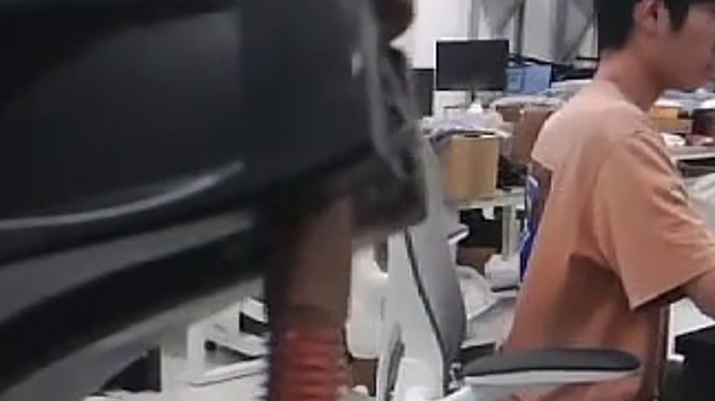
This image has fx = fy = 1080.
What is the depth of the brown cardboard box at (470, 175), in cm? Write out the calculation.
Physical size ≈ 21.2 cm
Edges: (470, 136), (470, 200)
Size in pixels = 200 − 136 = 64 px
Depth = focal length × physical size / size in pixels = 1080 × 21.2 / 64 = 357.8 cm
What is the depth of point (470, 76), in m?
4.78
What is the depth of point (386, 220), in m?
0.13
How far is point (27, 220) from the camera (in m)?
0.12
